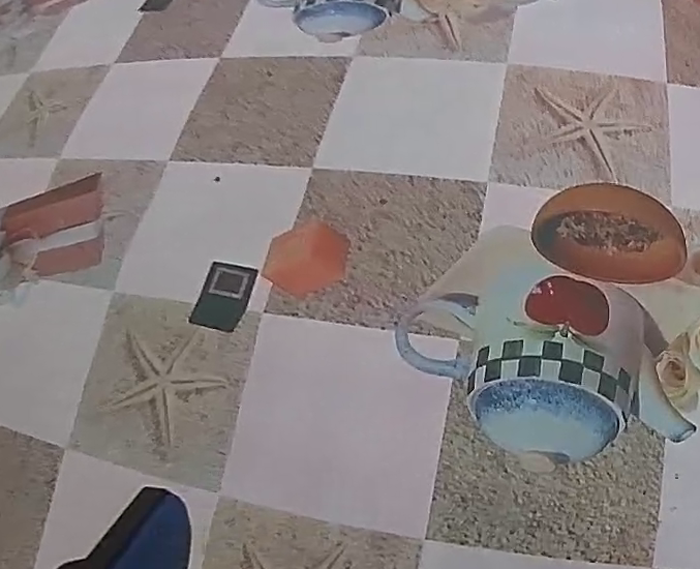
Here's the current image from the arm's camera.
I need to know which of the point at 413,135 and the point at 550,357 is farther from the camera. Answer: It would be the point at 413,135.
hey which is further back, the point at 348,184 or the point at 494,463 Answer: The point at 348,184, by depth.
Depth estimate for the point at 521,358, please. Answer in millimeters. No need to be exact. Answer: Estimated at 188 mm.
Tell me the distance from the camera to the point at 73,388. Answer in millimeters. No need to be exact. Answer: I'd estimate 222 mm.
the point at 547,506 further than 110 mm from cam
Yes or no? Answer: Yes
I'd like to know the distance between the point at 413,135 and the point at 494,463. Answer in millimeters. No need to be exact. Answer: Around 127 mm.
